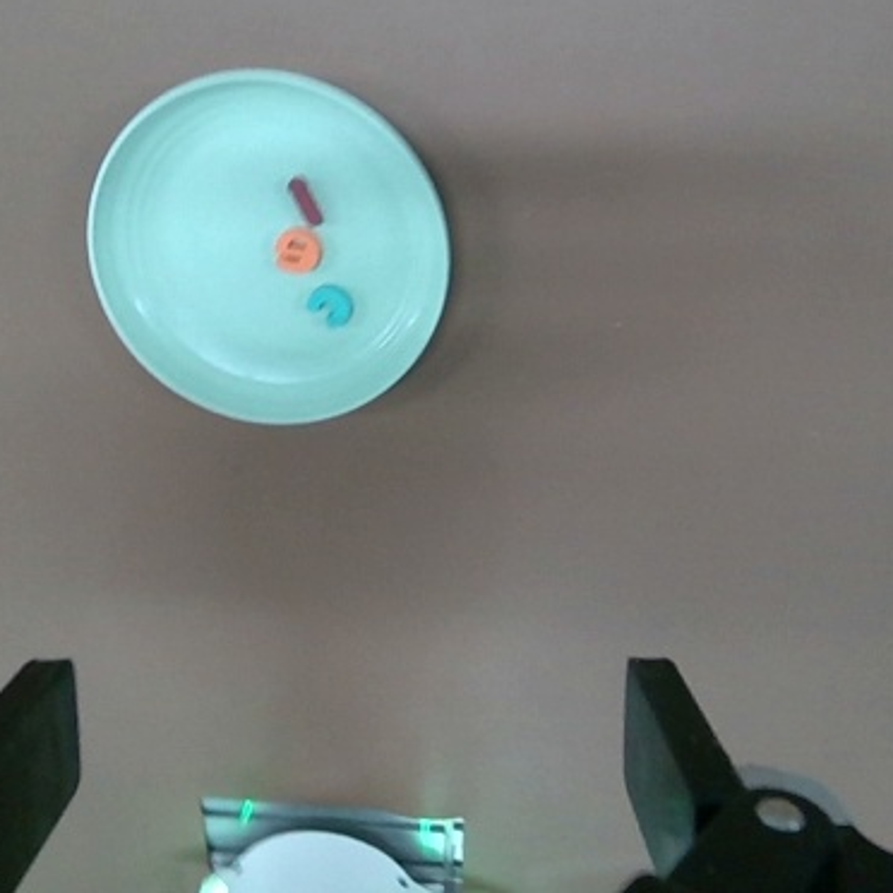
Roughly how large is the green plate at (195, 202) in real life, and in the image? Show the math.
True size ≈ 19.7 cm
Edge pixels: (103, 163), (434, 329)
Size in pixels = √((434 − 103)² + (329 − 163)²) = 370 px
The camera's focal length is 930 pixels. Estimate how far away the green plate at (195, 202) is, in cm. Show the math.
Depth = focal length × true size ÷ size in pixels = 930 × 19.7 ÷ 370 = 49.5 cm
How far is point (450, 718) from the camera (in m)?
0.63
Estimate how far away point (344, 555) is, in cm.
59.3
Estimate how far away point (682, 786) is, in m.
0.12
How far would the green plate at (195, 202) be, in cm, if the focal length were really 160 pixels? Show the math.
Depth = focal length × true size ÷ size in pixels = 160 × 19.7 ÷ 370 = 8.5 cm
